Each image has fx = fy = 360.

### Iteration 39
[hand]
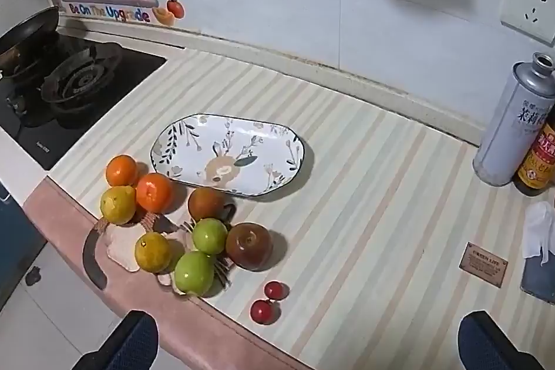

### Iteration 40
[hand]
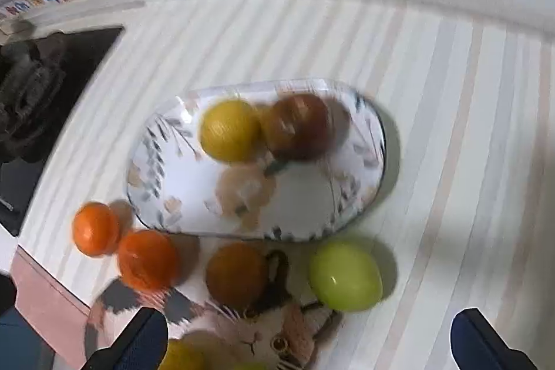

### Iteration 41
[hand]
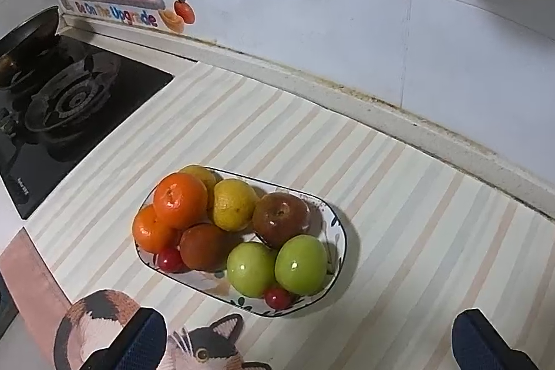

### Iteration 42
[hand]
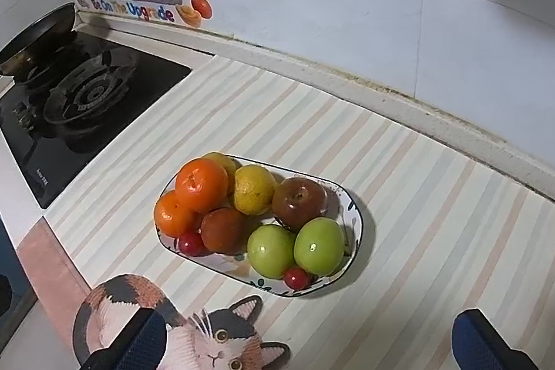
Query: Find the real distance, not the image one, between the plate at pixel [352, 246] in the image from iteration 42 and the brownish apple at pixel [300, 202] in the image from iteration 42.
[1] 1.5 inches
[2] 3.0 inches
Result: [2]
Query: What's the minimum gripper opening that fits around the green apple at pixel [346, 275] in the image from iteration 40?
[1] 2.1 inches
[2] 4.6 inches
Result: [1]
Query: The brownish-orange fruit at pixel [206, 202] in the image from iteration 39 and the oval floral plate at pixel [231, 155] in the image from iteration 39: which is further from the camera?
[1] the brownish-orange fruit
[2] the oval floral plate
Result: [2]
